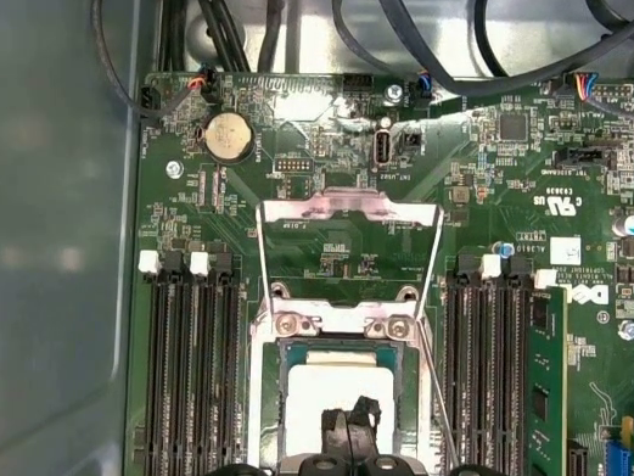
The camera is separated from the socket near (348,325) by 20 centimeters.
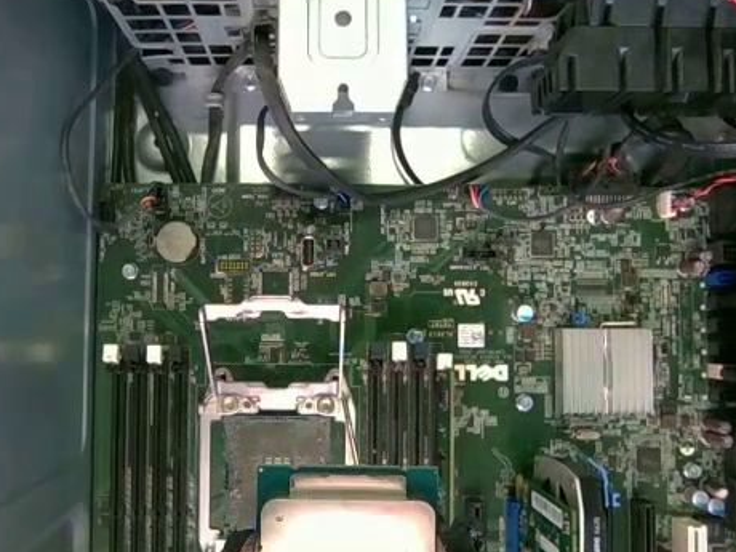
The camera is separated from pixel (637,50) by 26 centimeters.
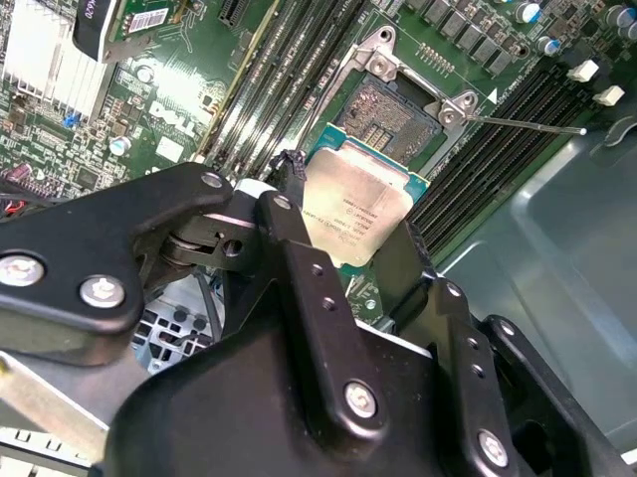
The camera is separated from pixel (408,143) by 22 centimeters.
